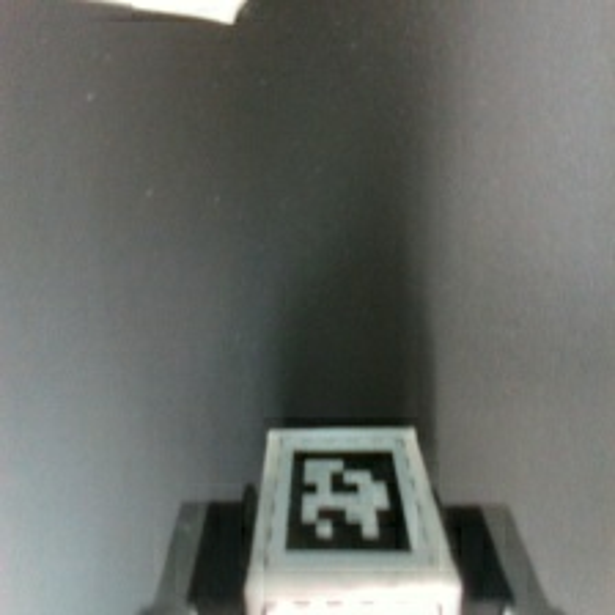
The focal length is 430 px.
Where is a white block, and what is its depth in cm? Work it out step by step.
Pixel: (350, 523)
Edge pixels: (256, 521), (440, 521)
Apparent span = 440 − 256 = 184 px
Actual span ≈ 2.8 cm
Depth = focal length × actual span ÷ apparent span = 430 × 2.8 ÷ 184 = 6.5 cm
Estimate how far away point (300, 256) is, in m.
0.085
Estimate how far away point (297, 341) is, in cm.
8.8
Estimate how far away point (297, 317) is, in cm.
8.7
